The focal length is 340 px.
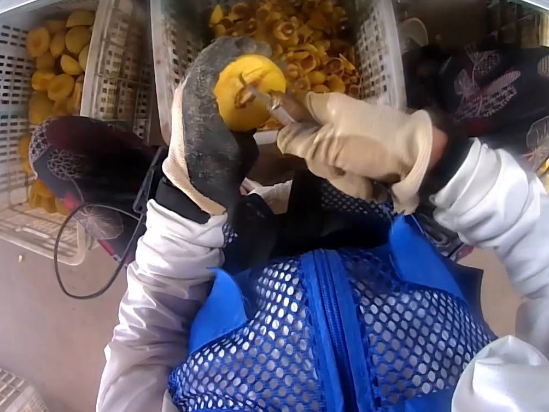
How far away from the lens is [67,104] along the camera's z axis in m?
0.651

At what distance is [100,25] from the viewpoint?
434 millimetres

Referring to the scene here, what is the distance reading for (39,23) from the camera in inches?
23.05

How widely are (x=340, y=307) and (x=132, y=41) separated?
0.631m

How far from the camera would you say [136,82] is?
62.5 centimetres

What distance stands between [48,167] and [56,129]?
52 mm

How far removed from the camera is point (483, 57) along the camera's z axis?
36.4 cm

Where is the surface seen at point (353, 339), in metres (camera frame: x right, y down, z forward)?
(0.042, 0.072, 0.168)

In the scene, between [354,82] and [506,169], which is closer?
[506,169]

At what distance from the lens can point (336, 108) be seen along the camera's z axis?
24.5 cm

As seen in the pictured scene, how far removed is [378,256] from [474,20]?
76.4 centimetres

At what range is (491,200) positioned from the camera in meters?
0.211

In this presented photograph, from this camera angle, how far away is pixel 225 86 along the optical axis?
0.265 m

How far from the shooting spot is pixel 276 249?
0.944 ft

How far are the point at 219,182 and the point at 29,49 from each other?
0.720 m

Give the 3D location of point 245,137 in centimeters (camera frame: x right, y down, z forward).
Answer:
(-2.7, -6.2, 30.1)

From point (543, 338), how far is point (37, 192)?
92.0 centimetres

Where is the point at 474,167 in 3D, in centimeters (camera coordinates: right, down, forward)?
(14.8, -2.6, 21.5)

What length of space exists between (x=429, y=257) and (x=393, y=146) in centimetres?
8.7
